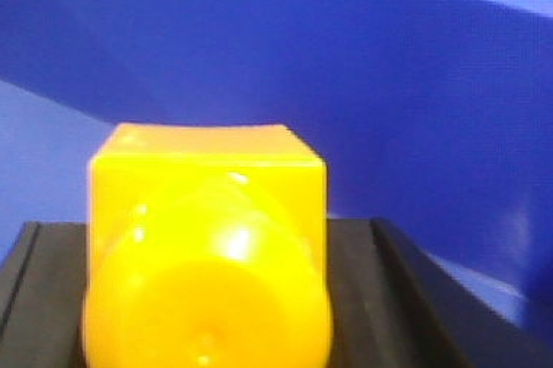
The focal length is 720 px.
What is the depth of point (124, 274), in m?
0.08
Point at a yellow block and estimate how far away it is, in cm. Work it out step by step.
Location: (206, 316)
Edges: (89, 289), (324, 289)
Apparent size = 324 − 89 = 235 px
Real size ≈ 2.6 cm
Distance from the camera = focal length × real size / apparent size = 720 × 2.6 / 235 = 8.0 cm
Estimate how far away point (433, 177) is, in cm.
39.4
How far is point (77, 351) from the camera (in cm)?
8.5
